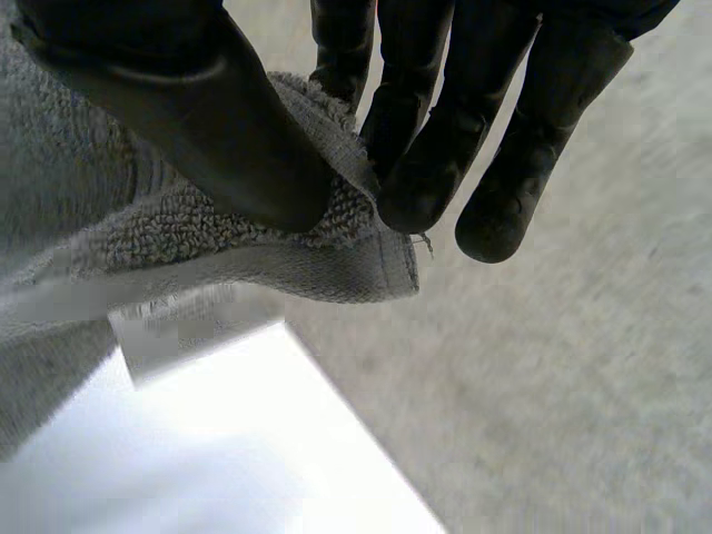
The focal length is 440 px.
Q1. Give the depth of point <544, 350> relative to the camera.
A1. 0.559 m

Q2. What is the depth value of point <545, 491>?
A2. 0.565 m

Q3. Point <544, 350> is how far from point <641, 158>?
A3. 0.257 m

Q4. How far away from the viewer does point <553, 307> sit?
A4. 0.553 m

